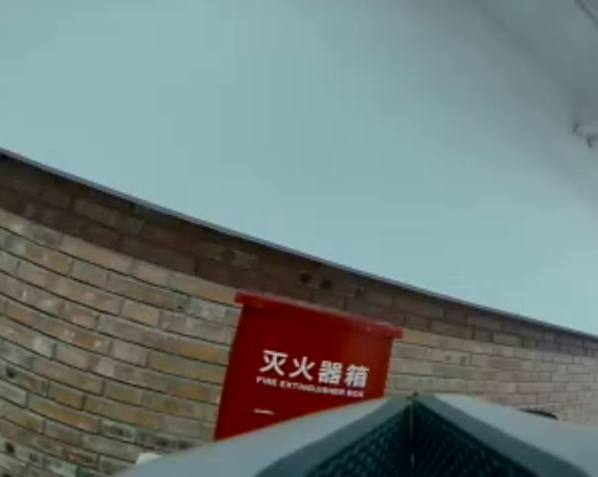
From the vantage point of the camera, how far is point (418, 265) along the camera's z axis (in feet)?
3.127

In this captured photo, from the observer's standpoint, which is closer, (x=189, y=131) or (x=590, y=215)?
(x=189, y=131)

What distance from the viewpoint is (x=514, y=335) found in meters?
1.141

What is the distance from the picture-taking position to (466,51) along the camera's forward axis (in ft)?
3.906

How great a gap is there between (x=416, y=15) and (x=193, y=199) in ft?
4.073

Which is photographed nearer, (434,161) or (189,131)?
(189,131)

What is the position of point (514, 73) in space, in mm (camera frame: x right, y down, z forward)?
(1121, -967, 1266)

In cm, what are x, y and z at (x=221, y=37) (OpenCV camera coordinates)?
(-28.7, -64.2, 93.2)

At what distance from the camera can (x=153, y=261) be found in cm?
91.9

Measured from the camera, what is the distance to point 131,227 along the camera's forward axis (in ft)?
3.017

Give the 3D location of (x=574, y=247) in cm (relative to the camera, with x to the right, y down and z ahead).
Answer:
(146.9, 4.5, 118.2)

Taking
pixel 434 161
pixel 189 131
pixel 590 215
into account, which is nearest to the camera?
pixel 189 131

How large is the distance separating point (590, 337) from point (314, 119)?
209.7 cm

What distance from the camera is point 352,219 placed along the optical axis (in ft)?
3.048

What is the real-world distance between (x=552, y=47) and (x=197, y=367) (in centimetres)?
240.9

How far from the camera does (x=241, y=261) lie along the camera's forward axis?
97.0 cm

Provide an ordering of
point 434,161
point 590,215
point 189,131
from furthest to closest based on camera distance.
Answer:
1. point 590,215
2. point 434,161
3. point 189,131

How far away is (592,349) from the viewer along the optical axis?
127.1 cm

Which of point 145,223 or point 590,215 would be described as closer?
point 145,223

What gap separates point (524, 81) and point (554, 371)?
1723mm

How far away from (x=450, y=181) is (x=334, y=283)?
589 millimetres

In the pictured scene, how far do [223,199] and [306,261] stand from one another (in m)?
0.324

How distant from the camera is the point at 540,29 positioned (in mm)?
1183
